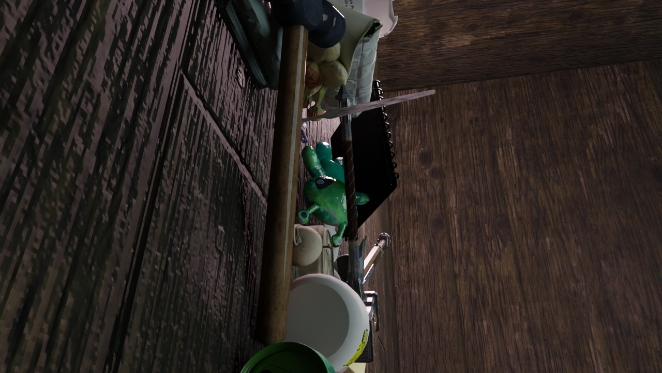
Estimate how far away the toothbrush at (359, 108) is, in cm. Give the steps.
Edges: (303, 119), (435, 93)
Actual size across the line of sight ≈ 14.6 cm
Size in pixels = √((435 - 303)² + (119 - 93)²) = 135 px
Focal length ≈ 470 px
Depth = focal length × actual size / size in pixels = 470 × 14.6 / 135 = 50.8 cm
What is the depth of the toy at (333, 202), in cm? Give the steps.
Edges: (301, 154), (369, 199)
Actual size across the line of sight ≈ 11.7 cm
Size in pixels = √((369 - 301)² + (199 - 154)²) = 82 px
Depth = focal length × actual size / size in pixels = 470 × 11.7 / 82 = 67.1 cm
